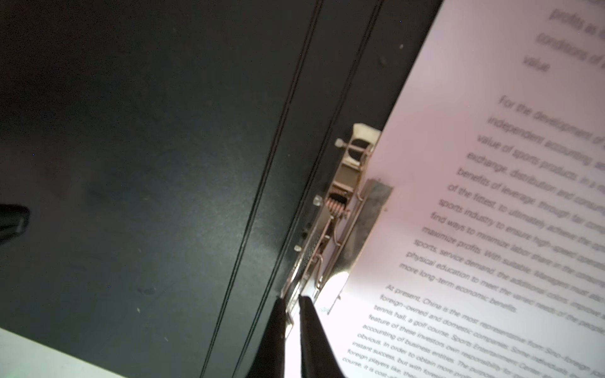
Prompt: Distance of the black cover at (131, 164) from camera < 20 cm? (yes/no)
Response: Yes.

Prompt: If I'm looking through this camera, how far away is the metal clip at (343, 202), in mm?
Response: 95 mm.

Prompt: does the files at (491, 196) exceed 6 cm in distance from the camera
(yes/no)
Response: Yes.

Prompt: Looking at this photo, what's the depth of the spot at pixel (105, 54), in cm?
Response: 8.8 cm.

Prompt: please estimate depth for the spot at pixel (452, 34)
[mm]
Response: 73 mm.

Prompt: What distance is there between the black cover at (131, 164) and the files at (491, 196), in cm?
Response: 16.1 cm.

